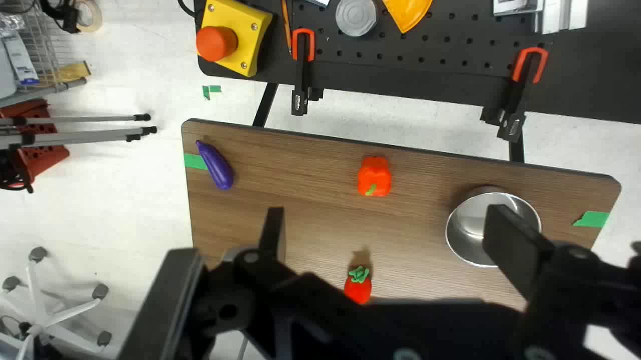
Estimate the distance between the camera and point column 224, row 234. [cm]

67.2

Give a pixel on an emergency stop, and its distance along the optical axis in cm.

column 235, row 37, 44.8 centimetres

Does this frame include the silver bowl? Yes or no?

yes

